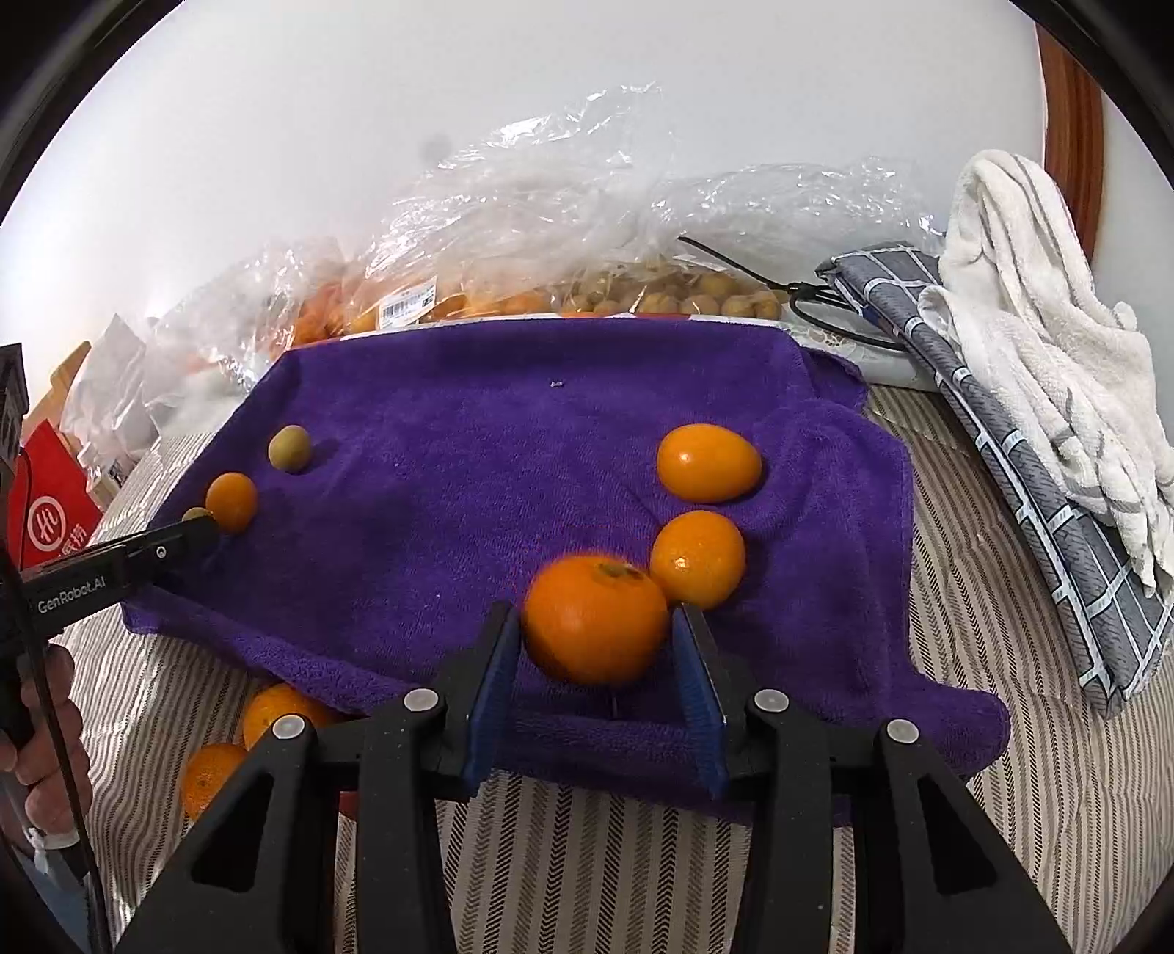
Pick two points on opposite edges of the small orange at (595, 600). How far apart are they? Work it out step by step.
True span ≈ 3.3 cm
Opposite edges: (593, 685), (597, 554)
Apparent span = √((597 - 593)² + (685 - 554)²) = 131 px
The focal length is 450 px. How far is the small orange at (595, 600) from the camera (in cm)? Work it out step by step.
Distance from the camera = focal length × true span / apparent span = 450 × 3.3 / 131 = 11.3 cm
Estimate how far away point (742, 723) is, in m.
0.070
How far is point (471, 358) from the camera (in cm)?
25.0
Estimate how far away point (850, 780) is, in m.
0.060
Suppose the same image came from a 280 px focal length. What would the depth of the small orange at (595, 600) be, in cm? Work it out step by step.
Distance from the camera = focal length × true span / apparent span = 280 × 3.3 / 131 = 7.1 cm
